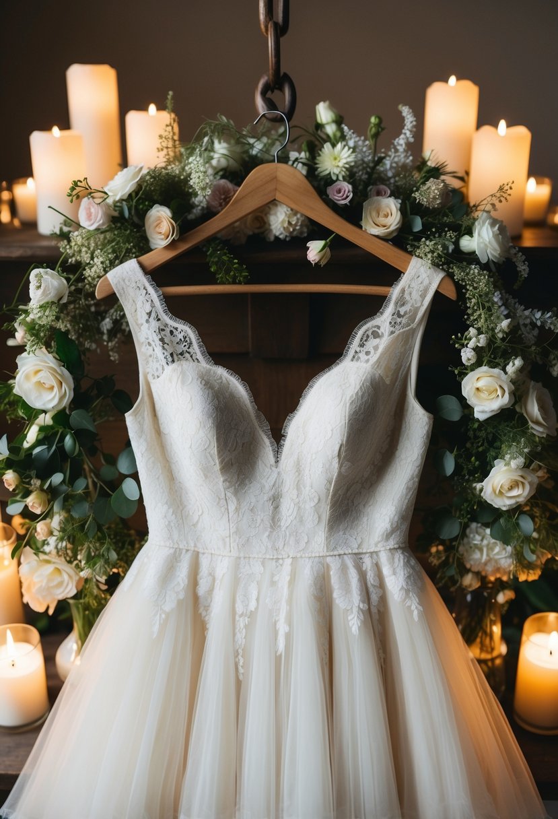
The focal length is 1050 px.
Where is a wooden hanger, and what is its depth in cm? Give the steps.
Location: (293, 198)
Endpoints: (99, 279), (446, 277)
Apparent span = sqrt((446 - 99)^2 + (279 - 277)^2) = 347 px
Real span: about 42.8 cm
Depth = focal length * real span / apparent span = 1050 * 42.8 / 347 = 129.5 cm
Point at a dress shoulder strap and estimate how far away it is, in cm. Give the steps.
Location: (153, 322)
Endpoints: (120, 265), (176, 361)
Apparent span = sqrt((176 - 120)^2 + (361 - 265)^2) = 111 px
Real span: about 14.2 cm
Depth = focal length * real span / apparent span = 1050 * 14.2 / 111 = 134.3 cm
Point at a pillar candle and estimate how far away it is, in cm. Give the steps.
Location: (95, 118)
Endpoints: (87, 64), (106, 182)
Apparent span = sqrt((106 - 87)^2 + (182 - 64)^2) = 120 px
Real span: about 16.9 cm
Depth = focal length * real span / apparent span = 1050 * 16.9 / 120 = 147.9 cm
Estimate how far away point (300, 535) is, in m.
1.348
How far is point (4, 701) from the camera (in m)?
1.470
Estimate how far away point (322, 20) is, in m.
1.682
